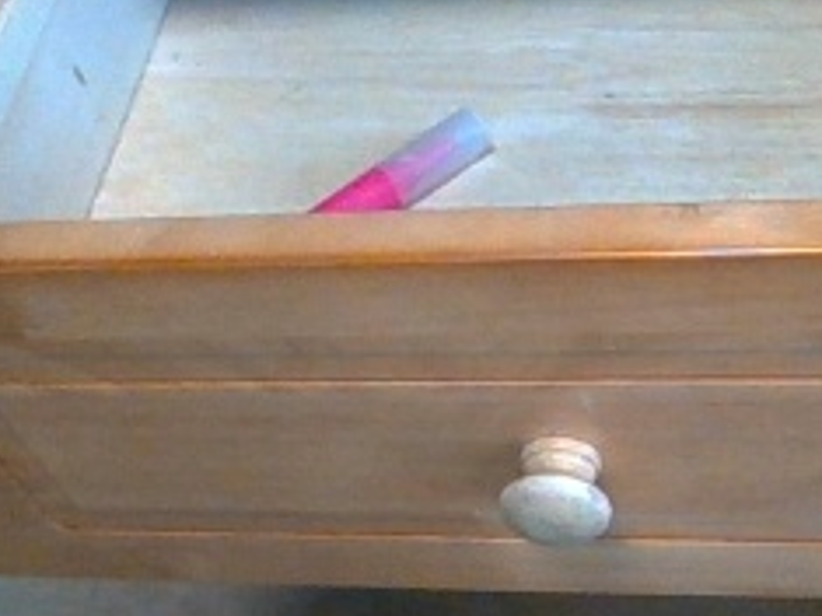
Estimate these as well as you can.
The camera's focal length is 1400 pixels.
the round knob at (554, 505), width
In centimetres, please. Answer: 2.1 centimetres
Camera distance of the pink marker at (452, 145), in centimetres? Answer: 42.1 centimetres
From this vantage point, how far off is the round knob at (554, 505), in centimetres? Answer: 30.2 centimetres
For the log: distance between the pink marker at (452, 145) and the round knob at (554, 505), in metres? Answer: 0.159 metres
